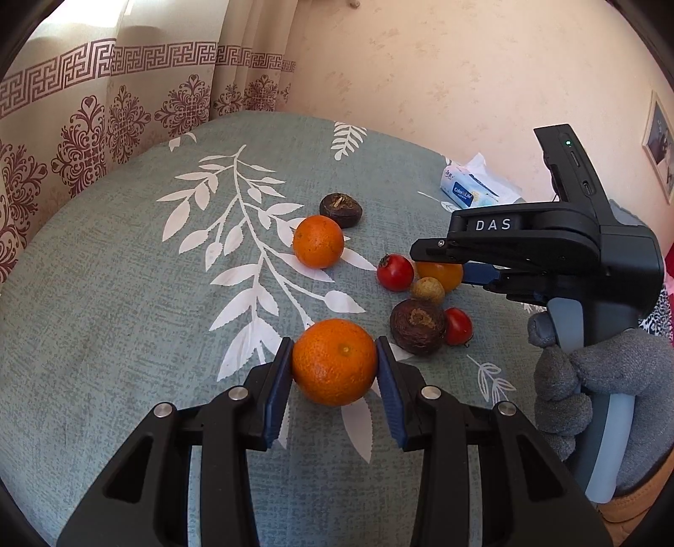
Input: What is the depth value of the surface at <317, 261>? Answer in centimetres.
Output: Approximately 18.2 centimetres
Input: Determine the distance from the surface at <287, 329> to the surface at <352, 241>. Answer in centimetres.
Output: Approximately 11.1 centimetres
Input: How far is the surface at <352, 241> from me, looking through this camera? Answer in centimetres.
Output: Approximately 23.1 centimetres
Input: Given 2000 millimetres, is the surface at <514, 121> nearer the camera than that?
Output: Yes
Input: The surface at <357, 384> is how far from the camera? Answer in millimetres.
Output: Approximately 98 millimetres
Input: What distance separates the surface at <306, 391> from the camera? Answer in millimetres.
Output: Approximately 101 millimetres
